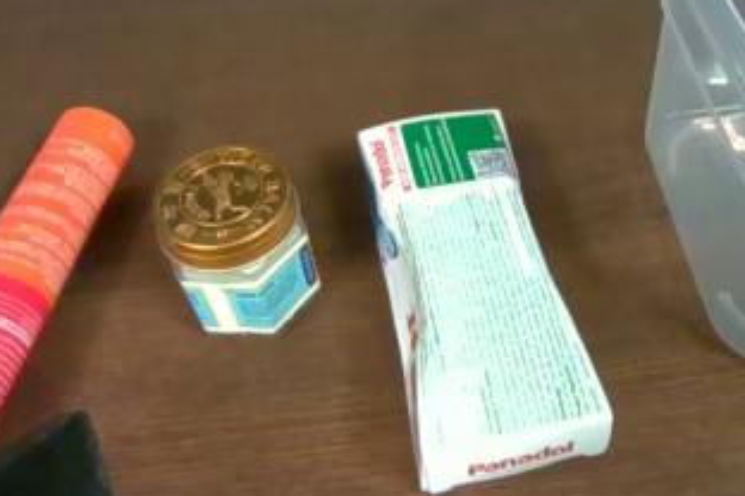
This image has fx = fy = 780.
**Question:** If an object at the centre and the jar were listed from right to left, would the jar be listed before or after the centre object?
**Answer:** After.

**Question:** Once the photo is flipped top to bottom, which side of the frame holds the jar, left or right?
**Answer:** Left.

